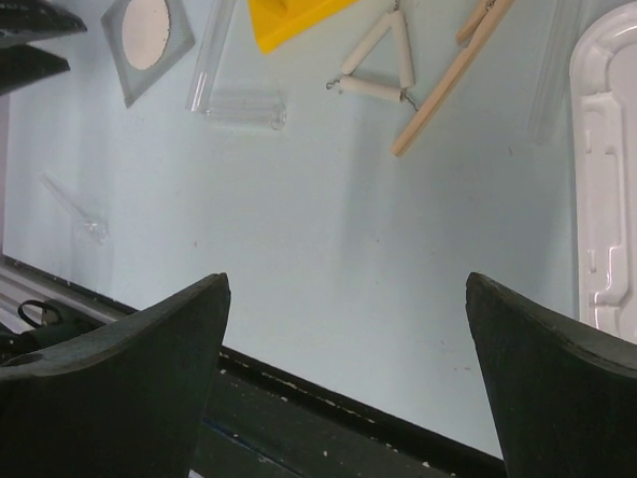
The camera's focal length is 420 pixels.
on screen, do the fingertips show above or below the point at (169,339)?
In the shot, the fingertips are above the point at (169,339).
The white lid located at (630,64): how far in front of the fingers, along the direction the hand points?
Roughly 14.9 cm ahead of the tips.
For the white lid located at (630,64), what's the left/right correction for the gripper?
Probably 16.4 cm to the right.
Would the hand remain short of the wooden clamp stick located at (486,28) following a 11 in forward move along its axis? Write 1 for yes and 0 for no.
0
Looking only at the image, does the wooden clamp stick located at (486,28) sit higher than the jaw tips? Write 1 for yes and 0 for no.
1.
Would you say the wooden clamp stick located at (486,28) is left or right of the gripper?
The wooden clamp stick located at (486,28)? right.
